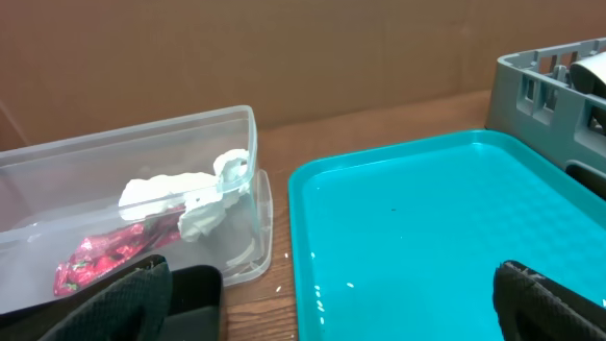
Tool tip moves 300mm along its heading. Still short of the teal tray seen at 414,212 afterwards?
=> Nope
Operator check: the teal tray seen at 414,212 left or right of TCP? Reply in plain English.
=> From the hand's current position, the teal tray seen at 414,212 is to the right.
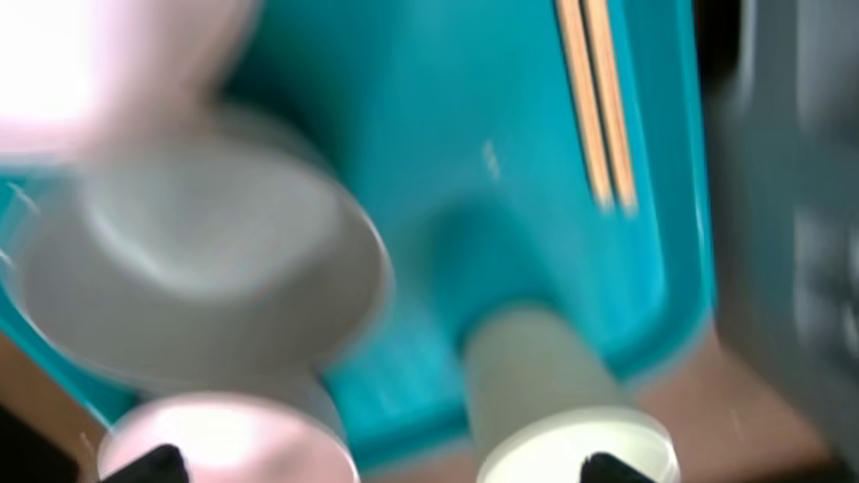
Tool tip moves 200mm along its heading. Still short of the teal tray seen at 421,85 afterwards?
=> Nope
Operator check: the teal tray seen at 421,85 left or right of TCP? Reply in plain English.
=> From the hand's current position, the teal tray seen at 421,85 is to the right.
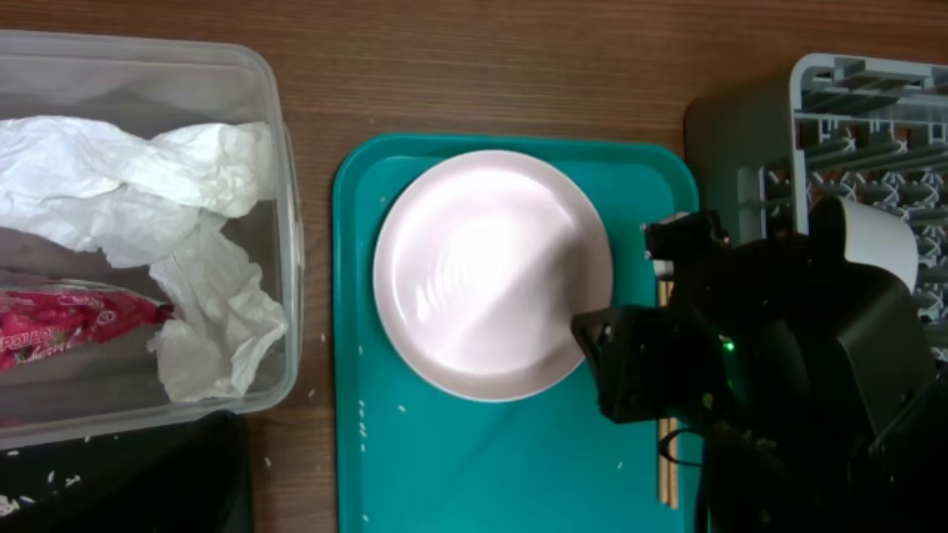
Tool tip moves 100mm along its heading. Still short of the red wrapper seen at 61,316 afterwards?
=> Yep
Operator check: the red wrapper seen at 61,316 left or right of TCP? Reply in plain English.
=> From the hand's current position, the red wrapper seen at 61,316 is to the left.
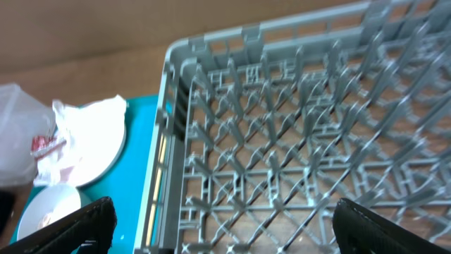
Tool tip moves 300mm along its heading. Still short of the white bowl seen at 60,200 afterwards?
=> Nope
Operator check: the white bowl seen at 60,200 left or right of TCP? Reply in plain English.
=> From the hand's current position, the white bowl seen at 60,200 is to the left.
